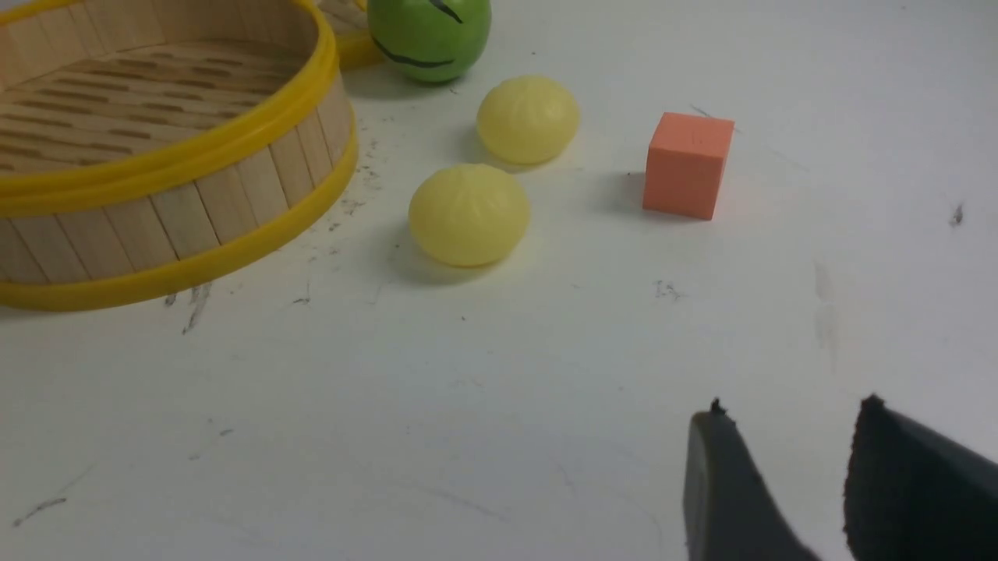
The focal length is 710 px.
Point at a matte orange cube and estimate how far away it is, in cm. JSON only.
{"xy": [691, 141], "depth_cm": 32.8}
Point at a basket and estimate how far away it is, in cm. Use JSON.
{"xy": [112, 180], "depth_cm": 27.9}
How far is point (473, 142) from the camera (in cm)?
40.2
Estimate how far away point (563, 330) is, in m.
0.292
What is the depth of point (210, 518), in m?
0.236
